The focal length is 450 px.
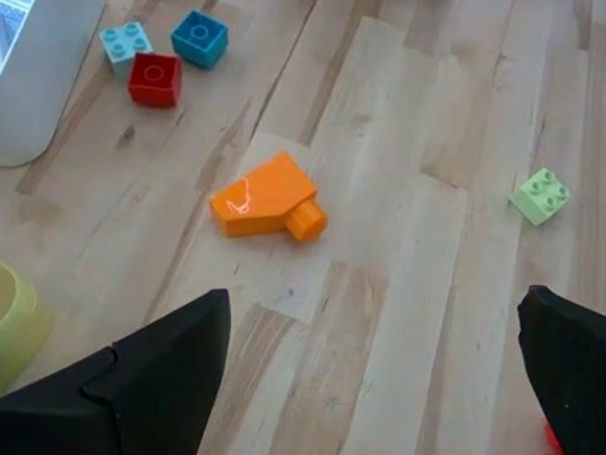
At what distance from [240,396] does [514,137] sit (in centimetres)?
30.1

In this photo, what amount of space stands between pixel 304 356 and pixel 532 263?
18.8 cm

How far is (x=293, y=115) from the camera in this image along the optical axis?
1.189 feet

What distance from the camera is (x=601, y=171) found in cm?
37.6

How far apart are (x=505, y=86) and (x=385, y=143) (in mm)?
137

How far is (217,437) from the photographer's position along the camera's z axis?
0.271 meters

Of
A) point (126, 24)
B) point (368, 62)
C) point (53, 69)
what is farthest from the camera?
point (368, 62)

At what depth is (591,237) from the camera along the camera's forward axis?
0.350 m

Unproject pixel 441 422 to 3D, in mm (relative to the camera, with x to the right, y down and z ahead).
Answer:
(90, 125, 286)

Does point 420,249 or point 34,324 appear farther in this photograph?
point 420,249

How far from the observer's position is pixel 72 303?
29.2 centimetres

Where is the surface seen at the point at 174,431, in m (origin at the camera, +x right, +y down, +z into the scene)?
(-0.022, 0.035, 0.079)

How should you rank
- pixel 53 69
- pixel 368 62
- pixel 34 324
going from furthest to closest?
1. pixel 368 62
2. pixel 53 69
3. pixel 34 324

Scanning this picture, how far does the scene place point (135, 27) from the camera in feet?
1.150

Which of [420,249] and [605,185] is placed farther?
[605,185]

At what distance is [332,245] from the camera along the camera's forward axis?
0.324 m

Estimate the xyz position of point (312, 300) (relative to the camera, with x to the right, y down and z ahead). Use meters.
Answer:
(0.007, 0.049, 0.308)

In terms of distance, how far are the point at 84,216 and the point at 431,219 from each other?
9.71 inches

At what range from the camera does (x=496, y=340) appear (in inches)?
12.20

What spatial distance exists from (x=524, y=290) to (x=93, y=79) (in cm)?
36.3

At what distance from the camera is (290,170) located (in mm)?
309

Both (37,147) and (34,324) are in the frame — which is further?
(37,147)

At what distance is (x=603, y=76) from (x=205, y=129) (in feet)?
1.246
